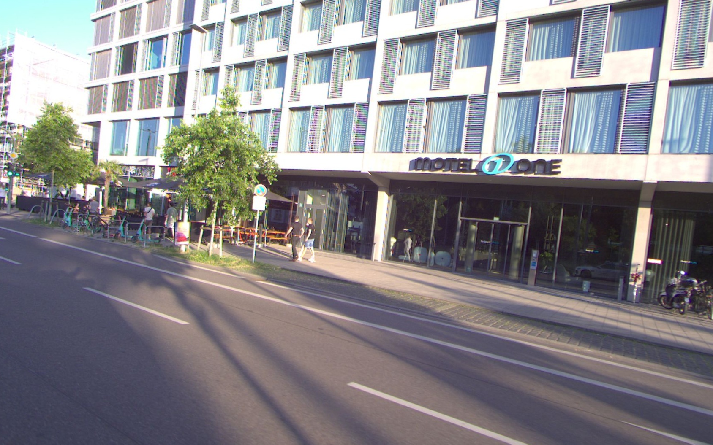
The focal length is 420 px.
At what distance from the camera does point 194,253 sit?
15982mm

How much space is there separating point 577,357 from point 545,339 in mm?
1144

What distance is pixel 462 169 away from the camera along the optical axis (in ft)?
57.3

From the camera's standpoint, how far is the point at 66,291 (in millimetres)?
7277

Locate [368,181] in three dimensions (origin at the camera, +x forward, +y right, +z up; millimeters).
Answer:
(22803, 642, 2158)

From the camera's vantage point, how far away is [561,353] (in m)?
7.56

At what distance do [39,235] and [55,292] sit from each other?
44.7 ft

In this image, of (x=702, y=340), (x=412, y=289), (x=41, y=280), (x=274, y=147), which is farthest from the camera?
(x=274, y=147)

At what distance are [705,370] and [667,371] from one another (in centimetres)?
88

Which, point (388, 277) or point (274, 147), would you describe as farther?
point (274, 147)

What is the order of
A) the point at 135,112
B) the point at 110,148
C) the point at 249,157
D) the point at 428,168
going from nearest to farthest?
the point at 249,157 < the point at 428,168 < the point at 135,112 < the point at 110,148

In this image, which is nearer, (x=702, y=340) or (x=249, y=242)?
(x=702, y=340)

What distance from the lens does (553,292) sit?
52.6 feet

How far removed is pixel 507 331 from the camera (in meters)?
8.85

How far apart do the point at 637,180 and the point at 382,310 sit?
412 inches

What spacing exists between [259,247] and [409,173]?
8982 millimetres

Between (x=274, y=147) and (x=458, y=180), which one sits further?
(x=274, y=147)

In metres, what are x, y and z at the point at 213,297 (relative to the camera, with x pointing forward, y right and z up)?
(8.67, -2.97, -1.49)

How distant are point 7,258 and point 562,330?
13.3 m

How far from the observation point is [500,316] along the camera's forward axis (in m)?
10.6

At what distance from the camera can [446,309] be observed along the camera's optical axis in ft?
35.2

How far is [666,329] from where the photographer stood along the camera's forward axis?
10658 mm

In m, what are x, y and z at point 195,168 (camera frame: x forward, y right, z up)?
(15.33, -5.81, 1.84)
